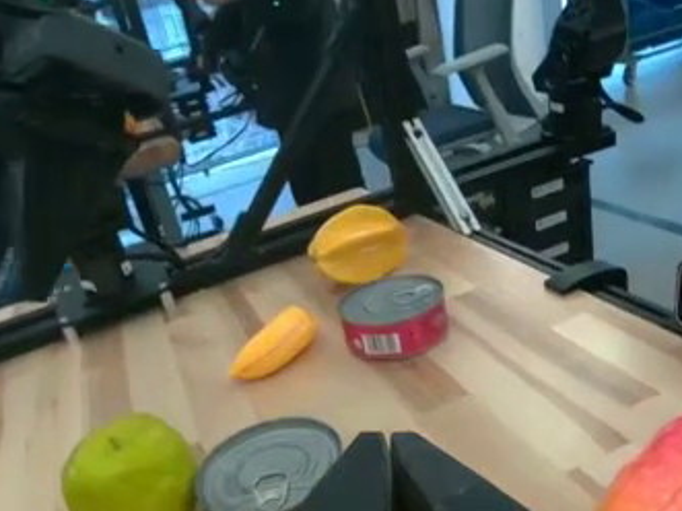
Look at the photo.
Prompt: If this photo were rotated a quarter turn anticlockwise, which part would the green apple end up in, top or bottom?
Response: bottom

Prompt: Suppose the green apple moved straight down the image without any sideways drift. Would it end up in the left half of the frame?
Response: yes

